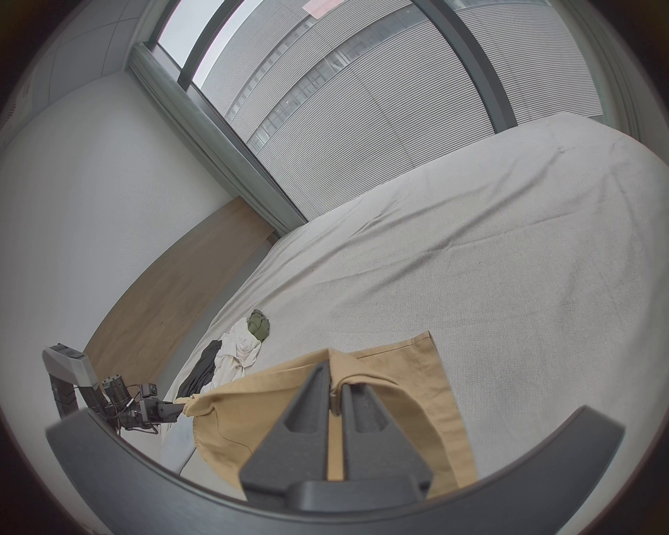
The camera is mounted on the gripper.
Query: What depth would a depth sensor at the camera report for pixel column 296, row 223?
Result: 126.8 centimeters
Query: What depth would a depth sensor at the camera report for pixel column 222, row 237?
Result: 104.8 centimeters
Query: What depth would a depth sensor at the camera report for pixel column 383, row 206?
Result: 59.9 centimeters
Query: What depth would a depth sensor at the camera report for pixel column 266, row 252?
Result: 129.8 centimeters
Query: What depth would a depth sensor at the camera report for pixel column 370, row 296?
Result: 32.3 centimeters
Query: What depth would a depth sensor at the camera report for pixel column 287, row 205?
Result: 119.5 centimeters
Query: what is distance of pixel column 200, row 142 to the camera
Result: 92.0 centimeters
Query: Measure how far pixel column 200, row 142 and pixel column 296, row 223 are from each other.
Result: 92.5 centimeters
